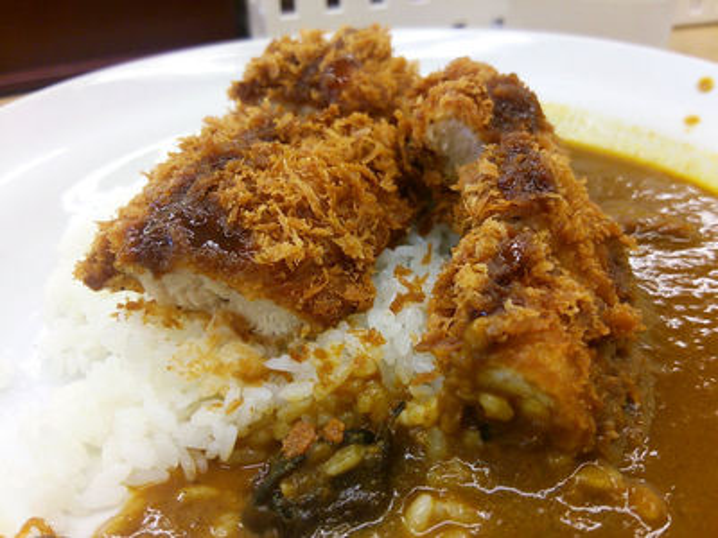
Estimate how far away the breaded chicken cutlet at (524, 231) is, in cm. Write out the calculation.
Opposite edges: (514, 75), (534, 434)
Physical size ≈ 10.7 cm
Size in pixels = √((534 − 514)² + (434 − 75)²) = 360 px
Focal length ≈ 620 px
Depth = focal length × physical size ÷ size in pixels = 620 × 10.7 ÷ 360 = 18.4 cm
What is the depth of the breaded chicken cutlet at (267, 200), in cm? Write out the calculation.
Opposite edges: (383, 28), (141, 291)
Physical size ≈ 12.1 cm
Size in pixels = √((383 − 141)² + (291 − 28)²) = 357 px
Depth = focal length × physical size ÷ size in pixels = 620 × 12.1 ÷ 357 = 21.0 cm
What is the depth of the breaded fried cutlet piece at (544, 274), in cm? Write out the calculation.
Opposite edges: (533, 135), (533, 434)
Physical size ≈ 8.2 cm
Size in pixels = 434 − 135 = 299 px
Depth = focal length × physical size ÷ size in pixels = 620 × 8.2 ÷ 299 = 17.0 cm
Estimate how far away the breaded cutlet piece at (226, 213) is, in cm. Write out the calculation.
Opposite edges: (79, 275), (398, 130)
Physical size ≈ 10.7 cm
Size in pixels = √((398 − 79)² + (275 − 130)²) = 350 px
Depth = focal length × physical size ÷ size in pixels = 620 × 10.7 ÷ 350 = 19.0 cm
